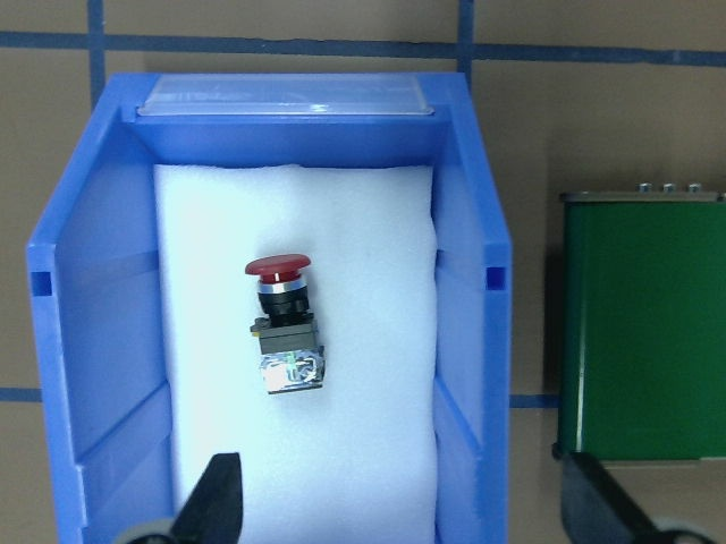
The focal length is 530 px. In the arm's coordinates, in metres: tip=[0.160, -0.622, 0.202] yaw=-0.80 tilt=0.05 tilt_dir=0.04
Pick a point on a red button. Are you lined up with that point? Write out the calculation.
Red button: pixel (276, 269)
Going straight down, the gripper lands at: (378, 344)
Gap right in the picture ≈ -0.057 m
Gap up in the picture ≈ 0.051 m
Picture right, in the arm's axes = (cos(yaw), sin(yaw)) = (cos(-0.80), sin(-0.80)) = (0.697, -0.717)
Picture up, in the arm's axes = (-sin(yaw), cos(yaw)) = (0.717, 0.697)
Move = gap right × picture right + gap up × picture up = -0.057 × (0.697, -0.717) + 0.051 × (0.717, 0.697) = (-0.003, 0.076) m
Goal = tip + move = (0.160, -0.622) + (-0.003, 0.076) = (0.157, -0.546) m
Distance to move = √((-0.003)² + 0.076²) = 0.076 m
Lined up (within 0.02 m)? 0.076 ≥ 0.02, so no
